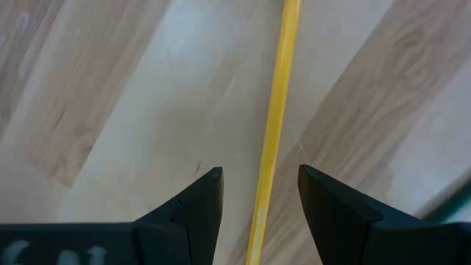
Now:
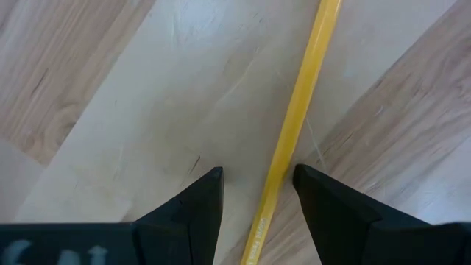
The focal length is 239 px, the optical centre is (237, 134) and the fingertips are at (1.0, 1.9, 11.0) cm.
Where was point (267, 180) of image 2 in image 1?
[259, 178]
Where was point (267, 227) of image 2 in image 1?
[265, 219]
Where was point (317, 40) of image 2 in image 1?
[283, 53]
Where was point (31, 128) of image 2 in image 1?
[55, 157]
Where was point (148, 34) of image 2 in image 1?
[147, 65]
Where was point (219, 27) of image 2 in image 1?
[204, 53]
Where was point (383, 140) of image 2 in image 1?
[351, 130]
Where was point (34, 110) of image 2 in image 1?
[57, 141]
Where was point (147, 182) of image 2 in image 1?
[157, 191]
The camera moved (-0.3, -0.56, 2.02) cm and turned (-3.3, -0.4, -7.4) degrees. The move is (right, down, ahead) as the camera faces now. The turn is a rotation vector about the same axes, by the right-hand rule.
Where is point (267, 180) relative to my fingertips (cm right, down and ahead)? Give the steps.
In image 1: (259, 178)
Lens distortion: small, but the shift is too small to rely on once the turn is undone
Depth by eye ~ 11.1 cm
Right of the camera = (x - centre x) * depth / focal length = (267 - 237) * 11.1 / 239 = 1.4 cm
Down from the camera = (y - centre y) * depth / focal length = (180 - 134) * 11.1 / 239 = 2.1 cm
Offset = (right, down, depth) - fingertips = (1.4, 2.1, 11.1) - (1.0, 1.9, 11.0) = (0.4, 0.2, 0.1) cm
If I closed now, would that point be between the fingertips? yes
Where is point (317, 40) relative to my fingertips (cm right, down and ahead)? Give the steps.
In image 1: (283, 53)
Lens distortion: small
Without the rotation = (283, 53) rotated by (3.3, 0.4, 7.4) degrees = (297, 44)
Disparity in x = 297 - 317 = -20 px
Pixels from centre = 297 - 237 = 60 px
Depth = (focal length * move right - pixels from centre * move ahead) / disparity = (239 * (-0.3) - 60 * 2.02) / (-20) = (-71.7 - 121.2) / (-20) = -192.9 / (-20) = 9.6 cm
Right of the camera = (x - centre x) * depth / focal length = (317 - 237) * 9.6 / 239 = 3.2 cm
Down from the camera = (y - centre y) * depth / focal length = (40 - 134) * 9.6 / 239 = -3.8 cm
Offset = (right, down, depth) - fingertips = (3.2, -3.8, 9.6) - (1.0, 1.9, 11.0) = (2.2, -5.7, -1.4) cm
If I closed now, would that point be between the fingertips? no
